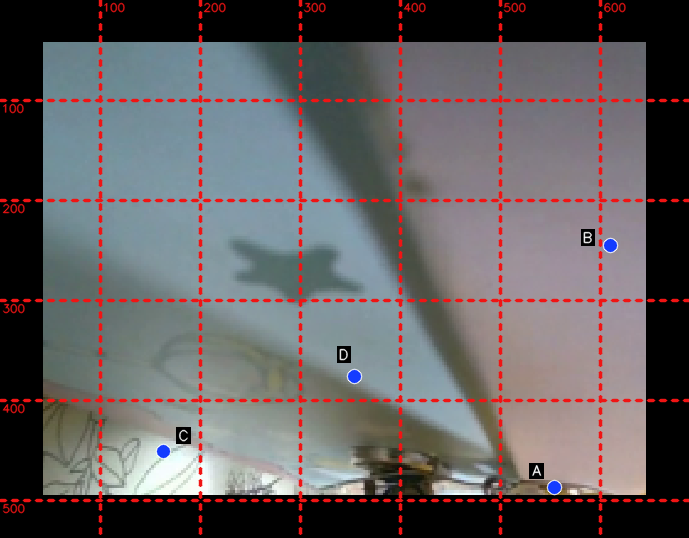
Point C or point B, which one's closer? point B
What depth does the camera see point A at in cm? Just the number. 9.8
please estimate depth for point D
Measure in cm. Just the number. 6.3
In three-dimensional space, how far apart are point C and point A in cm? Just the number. 6.9
